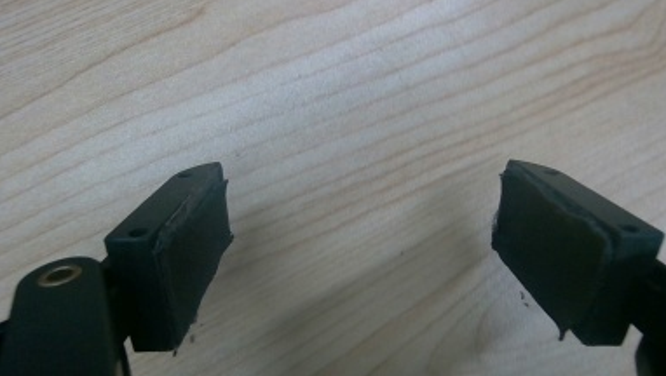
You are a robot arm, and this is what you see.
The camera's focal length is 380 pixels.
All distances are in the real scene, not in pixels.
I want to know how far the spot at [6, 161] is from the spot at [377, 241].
They're about 11.2cm apart.
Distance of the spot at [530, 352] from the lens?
I'd estimate 10.2cm.
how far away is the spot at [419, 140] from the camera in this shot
11.5cm from the camera.
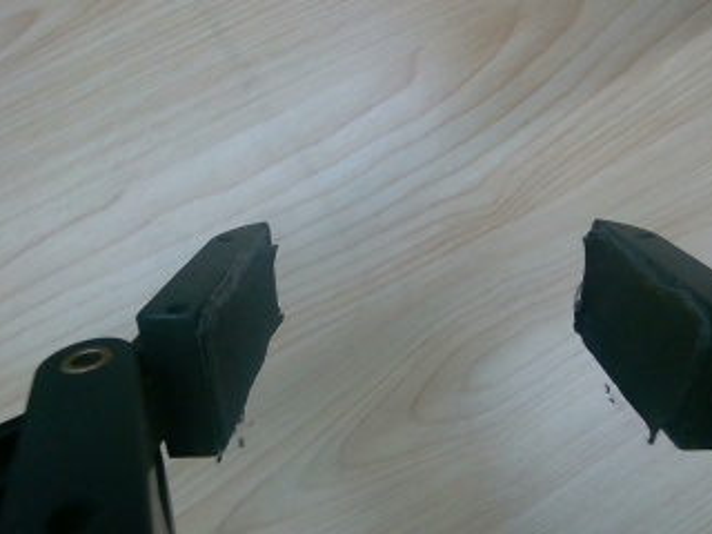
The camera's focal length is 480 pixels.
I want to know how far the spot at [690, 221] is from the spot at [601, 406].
They're about 8.4cm apart.
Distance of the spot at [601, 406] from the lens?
I'd estimate 16.9cm.
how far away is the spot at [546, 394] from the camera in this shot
17.0cm from the camera.
